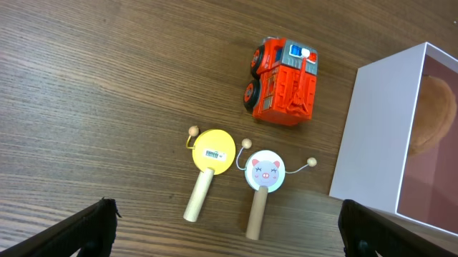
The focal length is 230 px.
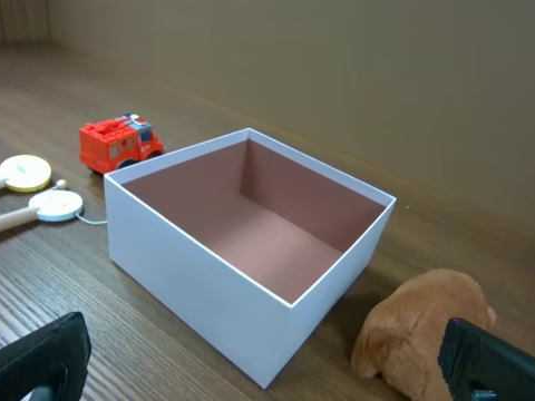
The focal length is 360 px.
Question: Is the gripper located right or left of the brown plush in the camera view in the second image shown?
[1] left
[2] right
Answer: [1]

